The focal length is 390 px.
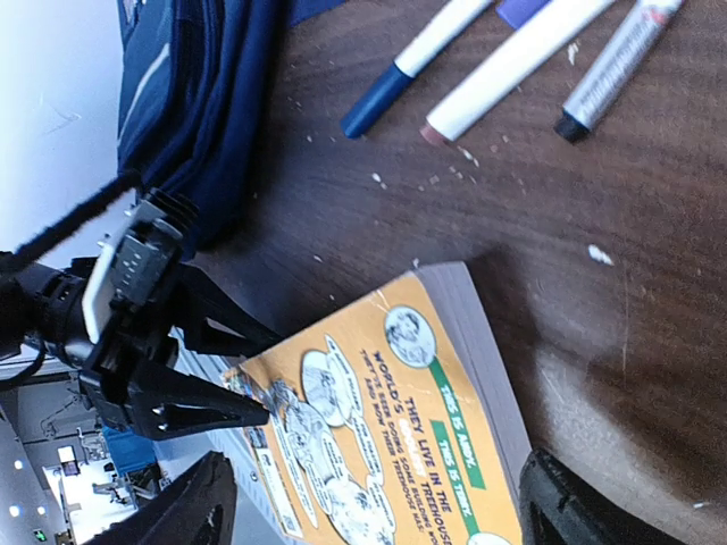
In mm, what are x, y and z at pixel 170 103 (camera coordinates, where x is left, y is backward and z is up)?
(136, -224, 114)

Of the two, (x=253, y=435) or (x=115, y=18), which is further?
(x=115, y=18)

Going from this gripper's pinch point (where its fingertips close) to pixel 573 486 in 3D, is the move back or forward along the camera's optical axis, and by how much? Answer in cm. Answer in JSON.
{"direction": "back", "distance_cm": 2.5}

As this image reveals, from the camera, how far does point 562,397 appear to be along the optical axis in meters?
0.118

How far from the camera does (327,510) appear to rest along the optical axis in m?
0.184

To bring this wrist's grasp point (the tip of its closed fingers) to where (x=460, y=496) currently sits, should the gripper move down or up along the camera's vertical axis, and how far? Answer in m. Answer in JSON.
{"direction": "down", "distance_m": 0.028}

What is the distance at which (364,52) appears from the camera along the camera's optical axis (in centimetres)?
17.4

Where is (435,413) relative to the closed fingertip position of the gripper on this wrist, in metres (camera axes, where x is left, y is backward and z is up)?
(-0.022, -0.036, 0.004)

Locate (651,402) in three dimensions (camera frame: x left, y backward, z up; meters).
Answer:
(-0.089, -0.094, -0.042)

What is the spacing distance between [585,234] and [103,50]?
0.811 m

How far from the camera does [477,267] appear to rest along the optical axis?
0.141m

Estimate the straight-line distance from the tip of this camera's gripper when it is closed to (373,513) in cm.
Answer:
8.8

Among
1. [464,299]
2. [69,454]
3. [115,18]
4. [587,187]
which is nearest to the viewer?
[587,187]

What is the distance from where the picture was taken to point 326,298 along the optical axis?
21.0 cm

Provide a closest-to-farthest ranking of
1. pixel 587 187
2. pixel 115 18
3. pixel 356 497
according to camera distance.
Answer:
pixel 587 187
pixel 356 497
pixel 115 18

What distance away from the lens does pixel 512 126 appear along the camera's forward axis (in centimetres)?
12.4

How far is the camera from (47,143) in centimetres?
51.5

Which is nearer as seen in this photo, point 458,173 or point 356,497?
point 458,173

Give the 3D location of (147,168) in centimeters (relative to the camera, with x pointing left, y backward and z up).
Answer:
(17.9, -26.9, 8.2)

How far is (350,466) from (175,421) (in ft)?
0.356

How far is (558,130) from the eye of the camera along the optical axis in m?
0.106

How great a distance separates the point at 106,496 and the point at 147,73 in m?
4.324

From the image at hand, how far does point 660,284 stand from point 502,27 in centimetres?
10.7

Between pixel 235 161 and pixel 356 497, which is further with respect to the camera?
pixel 235 161

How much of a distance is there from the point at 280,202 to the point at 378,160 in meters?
0.089

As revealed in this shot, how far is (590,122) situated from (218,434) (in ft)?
1.336

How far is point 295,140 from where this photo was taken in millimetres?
220
